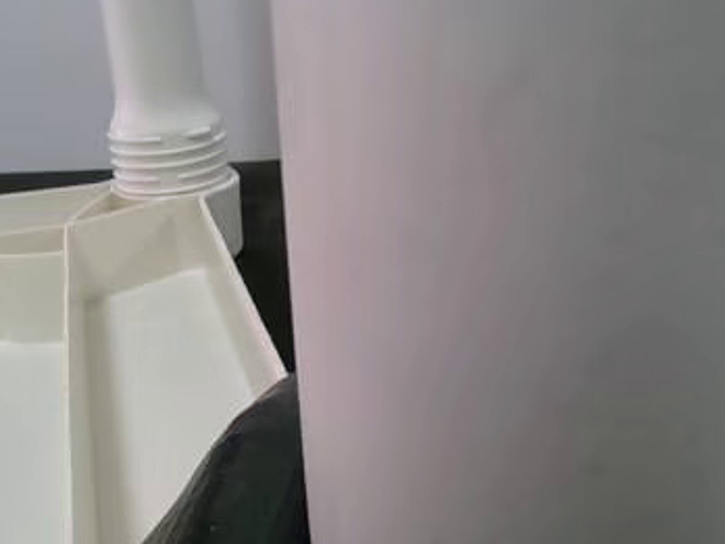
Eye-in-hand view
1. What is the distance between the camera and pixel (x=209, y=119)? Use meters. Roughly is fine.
Approx. 0.39 meters.
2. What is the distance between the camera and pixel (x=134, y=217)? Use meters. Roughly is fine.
Approx. 0.34 meters.
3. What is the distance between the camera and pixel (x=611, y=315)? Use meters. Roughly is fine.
Approx. 0.05 meters.
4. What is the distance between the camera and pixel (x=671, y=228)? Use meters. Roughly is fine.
Approx. 0.05 meters.
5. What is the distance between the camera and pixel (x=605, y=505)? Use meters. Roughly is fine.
Approx. 0.05 meters.
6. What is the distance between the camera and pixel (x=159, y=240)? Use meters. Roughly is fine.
Approx. 0.35 meters.
